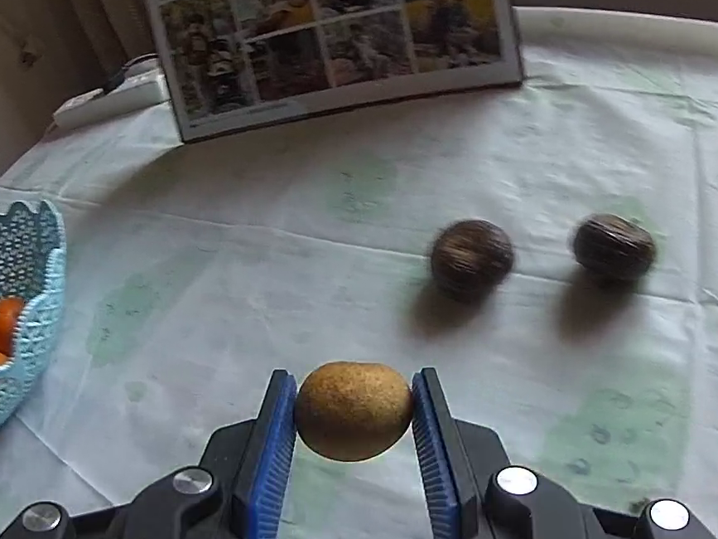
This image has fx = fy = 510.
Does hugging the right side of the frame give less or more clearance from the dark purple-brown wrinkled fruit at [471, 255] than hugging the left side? less
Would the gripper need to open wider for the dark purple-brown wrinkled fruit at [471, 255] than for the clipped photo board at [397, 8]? no
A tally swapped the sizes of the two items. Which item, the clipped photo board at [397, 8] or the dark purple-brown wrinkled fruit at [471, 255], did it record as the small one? the clipped photo board
